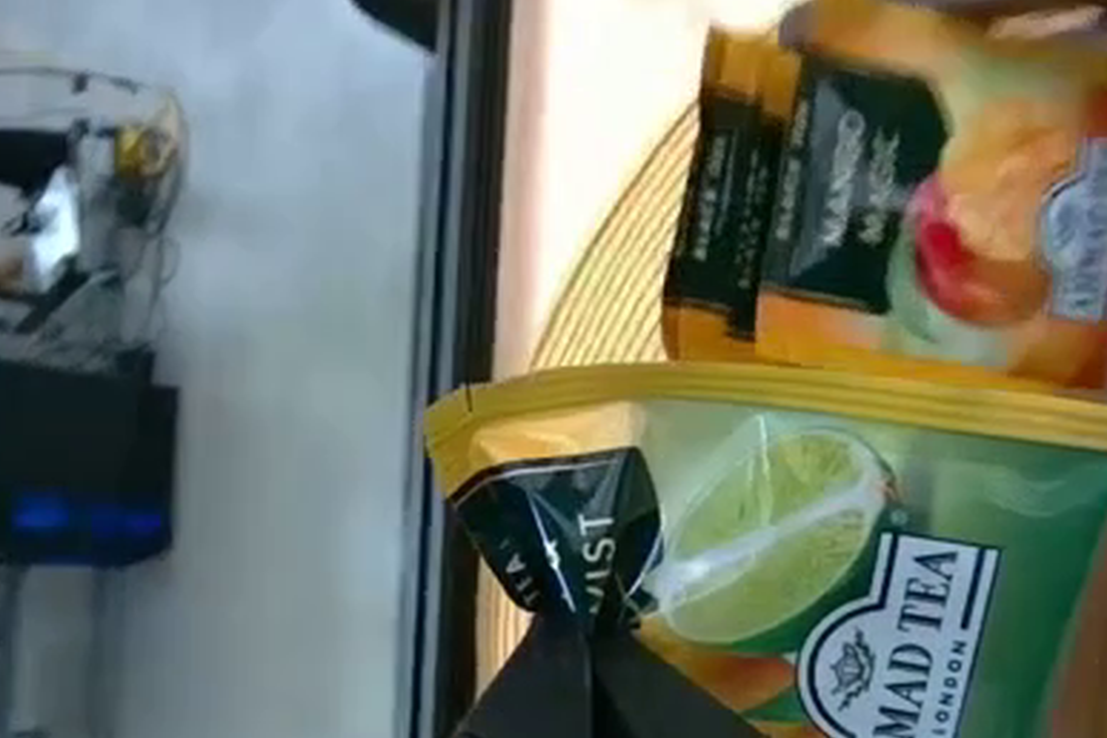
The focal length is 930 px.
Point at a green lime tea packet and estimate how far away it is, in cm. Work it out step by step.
Location: (830, 524)
Opposite edges: (429, 434), (1067, 638)
Size in the image = sqrt((1067 - 429)**2 + (638 - 434)**2) = 670 px
True size ~ 7.9 cm
Depth = focal length * true size / size in the image = 930 * 7.9 / 670 = 11.0 cm
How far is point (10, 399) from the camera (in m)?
2.16
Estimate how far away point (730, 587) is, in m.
0.11
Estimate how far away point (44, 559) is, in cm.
220.7
